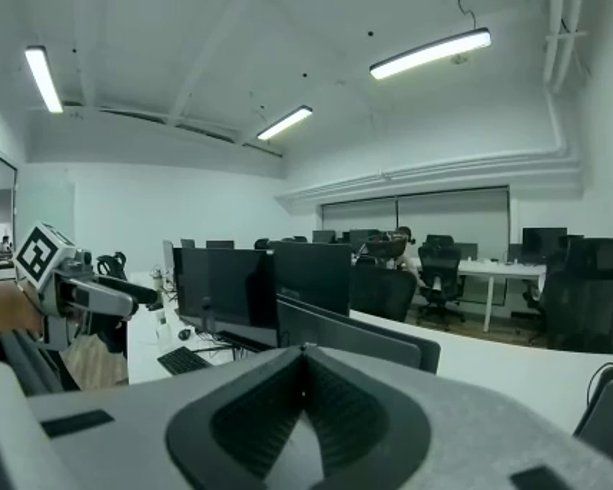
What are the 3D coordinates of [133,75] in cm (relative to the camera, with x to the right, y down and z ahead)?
(-249.8, -246.1, 210.1)

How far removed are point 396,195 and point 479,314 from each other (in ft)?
7.79

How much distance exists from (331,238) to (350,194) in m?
0.98

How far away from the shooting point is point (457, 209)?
2946mm

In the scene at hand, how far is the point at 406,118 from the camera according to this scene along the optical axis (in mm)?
3035

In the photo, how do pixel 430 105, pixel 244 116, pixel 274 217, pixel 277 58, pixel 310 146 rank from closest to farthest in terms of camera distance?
pixel 277 58 → pixel 430 105 → pixel 244 116 → pixel 310 146 → pixel 274 217

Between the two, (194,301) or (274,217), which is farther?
(274,217)

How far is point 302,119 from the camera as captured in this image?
3855mm

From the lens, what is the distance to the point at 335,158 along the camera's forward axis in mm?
4194

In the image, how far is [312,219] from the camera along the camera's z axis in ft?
16.44

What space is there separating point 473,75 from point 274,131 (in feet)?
9.97

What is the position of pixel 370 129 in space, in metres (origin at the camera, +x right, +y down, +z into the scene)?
(1.158, -2.077, 3.545)

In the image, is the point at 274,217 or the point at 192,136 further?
the point at 274,217

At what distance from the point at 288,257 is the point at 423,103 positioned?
11.269 ft

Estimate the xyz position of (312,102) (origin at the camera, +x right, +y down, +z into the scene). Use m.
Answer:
(0.118, -2.417, 3.264)

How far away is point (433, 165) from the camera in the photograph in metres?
2.51

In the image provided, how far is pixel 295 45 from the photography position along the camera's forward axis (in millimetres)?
2043

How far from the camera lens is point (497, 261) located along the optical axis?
2.40m

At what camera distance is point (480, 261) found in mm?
2551

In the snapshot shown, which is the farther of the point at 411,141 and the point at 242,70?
the point at 411,141

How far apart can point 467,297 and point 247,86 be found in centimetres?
470.9

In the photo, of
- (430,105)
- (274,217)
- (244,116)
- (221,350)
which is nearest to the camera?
(221,350)

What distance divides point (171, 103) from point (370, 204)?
4.14 metres
